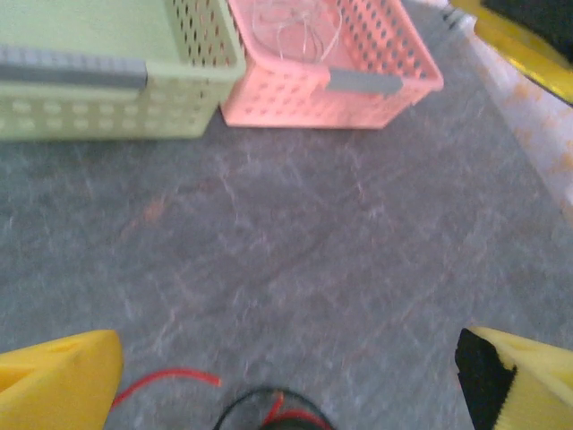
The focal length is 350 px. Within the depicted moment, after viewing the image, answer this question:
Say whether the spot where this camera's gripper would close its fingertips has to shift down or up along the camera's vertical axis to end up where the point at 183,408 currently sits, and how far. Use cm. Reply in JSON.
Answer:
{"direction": "down", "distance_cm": 7.8}

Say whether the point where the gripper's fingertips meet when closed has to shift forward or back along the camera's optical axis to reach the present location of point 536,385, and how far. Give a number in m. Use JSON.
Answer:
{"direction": "back", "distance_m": 0.030}

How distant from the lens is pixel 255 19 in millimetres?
384

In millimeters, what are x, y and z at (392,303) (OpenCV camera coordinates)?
(96, 76, 304)

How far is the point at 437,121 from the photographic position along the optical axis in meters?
0.465

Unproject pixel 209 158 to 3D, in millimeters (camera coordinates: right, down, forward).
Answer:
(-59, -47, 287)

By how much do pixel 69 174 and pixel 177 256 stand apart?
0.090m

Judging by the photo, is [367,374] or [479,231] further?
[479,231]

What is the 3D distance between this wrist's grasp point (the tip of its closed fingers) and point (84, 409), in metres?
0.049

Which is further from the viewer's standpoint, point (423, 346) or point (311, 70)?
point (423, 346)

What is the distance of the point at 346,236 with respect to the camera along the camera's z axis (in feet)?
1.026

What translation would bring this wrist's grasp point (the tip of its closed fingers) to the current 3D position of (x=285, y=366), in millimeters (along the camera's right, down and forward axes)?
(1, 69, 147)

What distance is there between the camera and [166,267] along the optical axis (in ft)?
0.772

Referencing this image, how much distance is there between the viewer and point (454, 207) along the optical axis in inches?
15.80

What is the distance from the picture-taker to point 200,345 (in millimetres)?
224

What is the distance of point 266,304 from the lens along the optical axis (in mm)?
254

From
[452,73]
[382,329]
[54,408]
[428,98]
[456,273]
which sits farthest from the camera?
[452,73]

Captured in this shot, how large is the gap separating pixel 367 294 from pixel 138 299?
0.180 m

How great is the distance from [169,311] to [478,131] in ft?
1.598

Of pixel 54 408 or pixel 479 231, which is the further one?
pixel 479 231

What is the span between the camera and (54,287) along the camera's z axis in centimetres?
20.3

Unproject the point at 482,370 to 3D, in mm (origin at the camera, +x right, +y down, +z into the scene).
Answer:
(47, 36, 81)

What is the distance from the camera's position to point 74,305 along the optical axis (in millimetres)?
203

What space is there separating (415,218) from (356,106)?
5.11 inches

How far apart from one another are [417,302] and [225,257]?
0.181 metres

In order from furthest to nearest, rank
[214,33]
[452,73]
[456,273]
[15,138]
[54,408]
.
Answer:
[452,73] > [456,273] > [214,33] > [15,138] > [54,408]

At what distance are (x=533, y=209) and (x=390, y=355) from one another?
343mm
